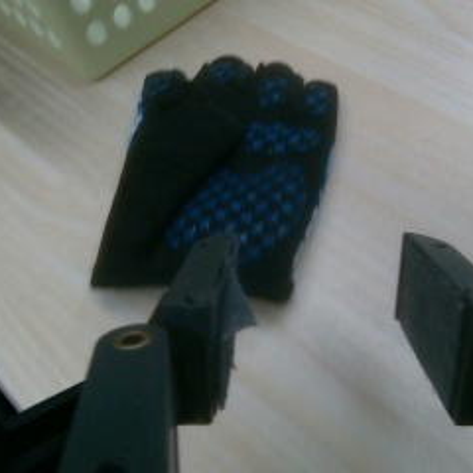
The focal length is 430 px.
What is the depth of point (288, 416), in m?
0.13
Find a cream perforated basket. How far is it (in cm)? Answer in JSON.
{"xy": [89, 32], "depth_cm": 19.2}
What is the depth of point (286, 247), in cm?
14.7
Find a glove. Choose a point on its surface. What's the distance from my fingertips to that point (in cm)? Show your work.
Where the fingertips would meet: at (312, 261), depth: about 11.2 cm
Glove: at (249, 196), depth: about 15.9 cm
Ahead = object depth - fingertip depth = 15.9 - 11.2 = 4.7 cm
Right of the fingertips: about -2.0 cm
Down from the fingertips: about -2.1 cm
Straight-line distance = sqrt(ahead^2 + right^2 + down^2) = sqrt(4.7^2 + (-2.0)^2 + (-2.1)^2) = 5.5 cm
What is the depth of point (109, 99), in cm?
20.7
